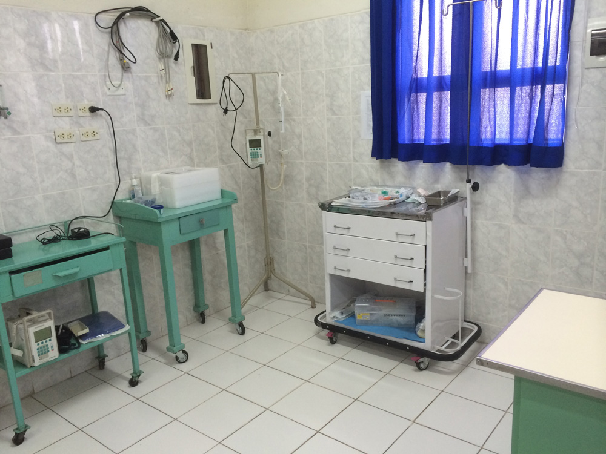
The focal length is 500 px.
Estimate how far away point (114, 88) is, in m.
3.020
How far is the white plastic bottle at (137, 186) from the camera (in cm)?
311.3
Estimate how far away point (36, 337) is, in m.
2.445
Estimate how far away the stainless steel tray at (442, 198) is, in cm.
284.8
